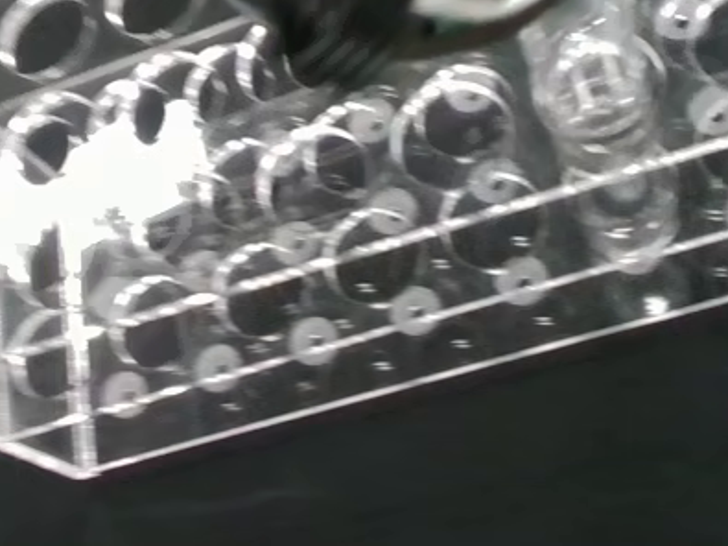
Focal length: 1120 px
Operator: Please tell me the depth of pixel (290,510) as seen from the camera. Measure in centimeters. Answer in JSON.
Robot: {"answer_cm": 24.4}
Operator: Find which of pixel (290,179) and pixel (553,522) lies farther from the camera. Answer in JSON.
Robot: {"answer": "pixel (290,179)"}
Operator: how far between pixel (553,522) and pixel (177,200)
Measure in centimeters. Answer in JSON.
Robot: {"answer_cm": 11.7}
Operator: I need to know if pixel (159,382) is closer than 40 cm to the camera. Answer in JSON.
Robot: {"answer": true}
Operator: From the camera, how far is pixel (177,200)? Measure in centimeters. Answer in JSON.
Robot: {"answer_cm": 27.3}
